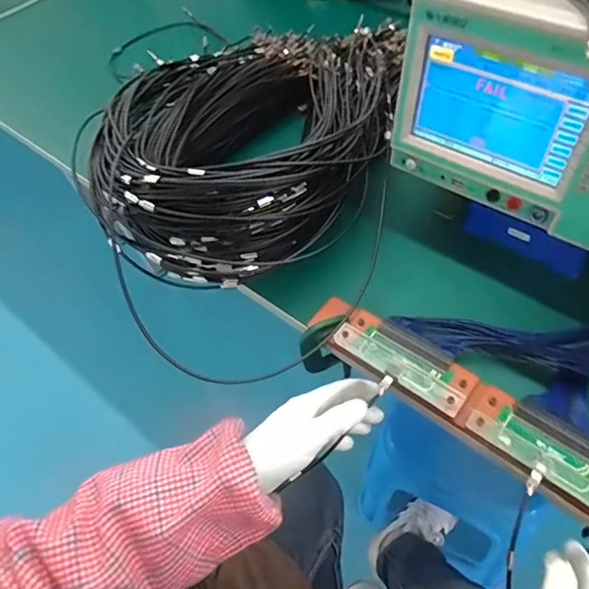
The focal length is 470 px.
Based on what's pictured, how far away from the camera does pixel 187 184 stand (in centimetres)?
45.6

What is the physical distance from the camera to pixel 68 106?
128.8 cm

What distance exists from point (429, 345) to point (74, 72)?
1.140 metres

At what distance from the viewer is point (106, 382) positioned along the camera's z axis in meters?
2.446

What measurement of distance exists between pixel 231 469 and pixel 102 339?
212.9 centimetres

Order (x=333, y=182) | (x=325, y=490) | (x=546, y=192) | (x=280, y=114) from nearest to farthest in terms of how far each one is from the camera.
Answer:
(x=546, y=192) < (x=333, y=182) < (x=325, y=490) < (x=280, y=114)

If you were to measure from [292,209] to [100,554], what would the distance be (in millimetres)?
339

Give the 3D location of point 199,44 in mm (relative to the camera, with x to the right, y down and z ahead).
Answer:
(-165, -451, 883)

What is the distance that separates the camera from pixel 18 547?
36.0 cm

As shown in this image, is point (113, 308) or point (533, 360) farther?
point (113, 308)

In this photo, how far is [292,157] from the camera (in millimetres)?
473

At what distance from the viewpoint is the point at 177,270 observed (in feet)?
1.792

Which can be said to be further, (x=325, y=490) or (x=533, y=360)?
(x=325, y=490)

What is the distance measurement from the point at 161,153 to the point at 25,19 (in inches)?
26.84

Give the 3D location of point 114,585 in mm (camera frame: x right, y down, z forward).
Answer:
(-125, 206, 351)

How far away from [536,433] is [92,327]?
2.189 meters

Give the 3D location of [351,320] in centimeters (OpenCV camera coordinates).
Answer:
(6.2, 2.7, 48.8)

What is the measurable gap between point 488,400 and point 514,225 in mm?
205

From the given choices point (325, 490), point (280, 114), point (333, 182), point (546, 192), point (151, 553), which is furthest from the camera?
point (280, 114)

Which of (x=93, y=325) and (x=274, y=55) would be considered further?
(x=93, y=325)

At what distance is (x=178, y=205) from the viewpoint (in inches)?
18.30

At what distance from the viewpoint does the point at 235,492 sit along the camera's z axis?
0.368 meters

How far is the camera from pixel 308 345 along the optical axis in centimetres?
48.7
